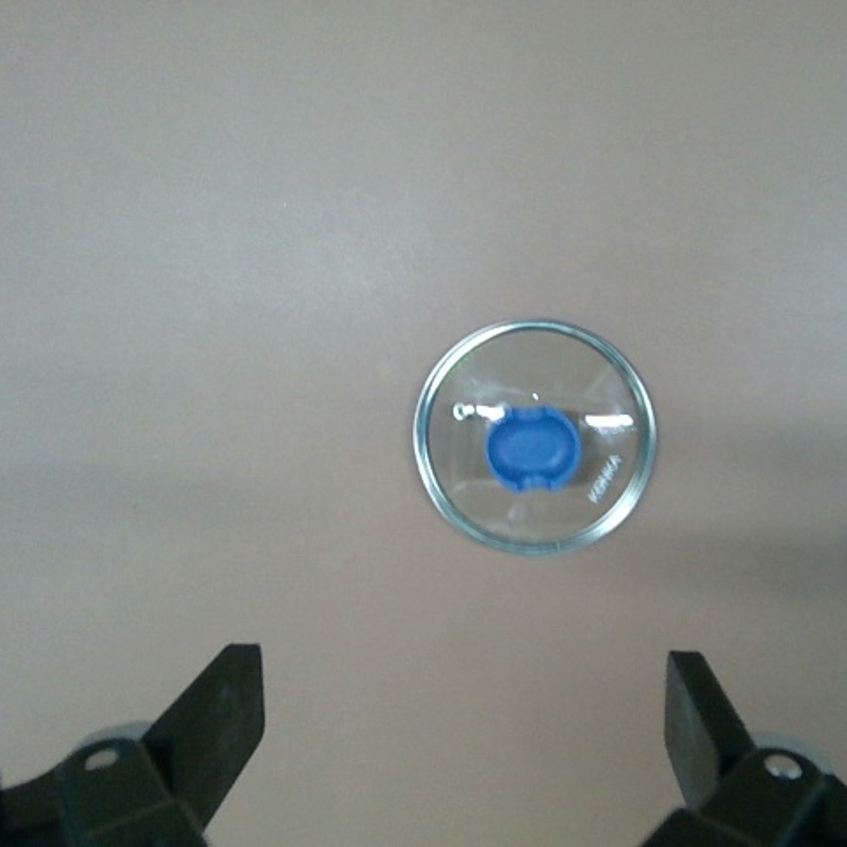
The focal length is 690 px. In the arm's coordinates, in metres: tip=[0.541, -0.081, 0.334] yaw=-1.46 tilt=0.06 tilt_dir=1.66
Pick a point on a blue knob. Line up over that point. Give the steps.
Blue knob: at (532, 449)
Where the gripper would land: (521, 488)
Offset right in the image ≈ 0.008 m
Offset up in the image ≈ 0.026 m
Image right, in the arm's axes = (cos(yaw), sin(yaw)) = (cos(-1.46), sin(-1.46)) = (0.111, -0.994)
Image up, in the arm's axes = (-sin(yaw), cos(yaw)) = (0.994, 0.111)
Move = offset right × image right + offset up × image up = 0.008 × (0.111, -0.994) + 0.026 × (0.994, 0.111) = (0.027, -0.005) m
Target = tip + move = (0.541, -0.081) + (0.027, -0.005) = (0.568, -0.086) m
Length of the move = √(0.027² + (-0.005)²) = 0.027 m
Lined up before moving (within 0.02 m)? 0.027 ≥ 0.02, so no
